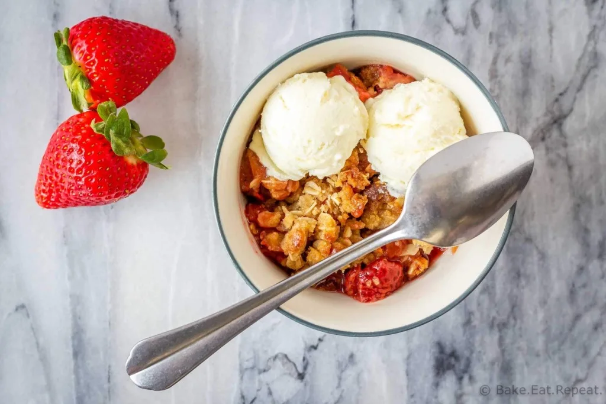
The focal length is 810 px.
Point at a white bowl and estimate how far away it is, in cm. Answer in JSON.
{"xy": [443, 271], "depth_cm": 32.9}
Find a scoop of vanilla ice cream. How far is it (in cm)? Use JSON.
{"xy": [409, 129], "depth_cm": 32.3}
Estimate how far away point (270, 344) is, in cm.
36.1
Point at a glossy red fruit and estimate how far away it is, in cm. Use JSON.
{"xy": [96, 160], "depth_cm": 33.2}
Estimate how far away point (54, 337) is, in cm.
36.7
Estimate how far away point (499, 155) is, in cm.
30.6
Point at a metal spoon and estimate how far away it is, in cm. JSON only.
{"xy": [423, 217], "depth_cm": 30.8}
